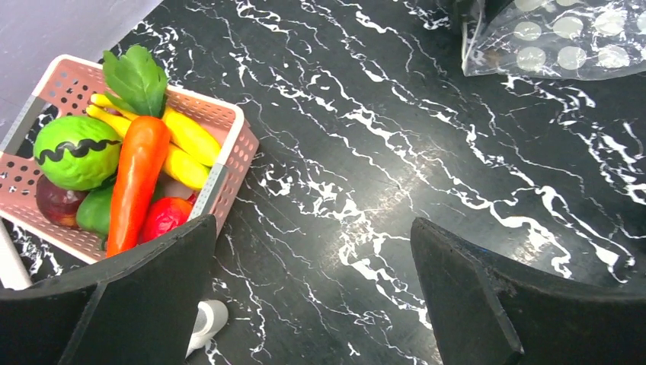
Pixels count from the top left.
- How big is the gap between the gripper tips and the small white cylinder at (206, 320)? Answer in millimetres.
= 241
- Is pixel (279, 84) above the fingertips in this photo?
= yes
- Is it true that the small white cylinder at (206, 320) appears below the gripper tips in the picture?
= yes
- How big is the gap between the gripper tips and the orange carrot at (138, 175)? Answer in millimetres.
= 267
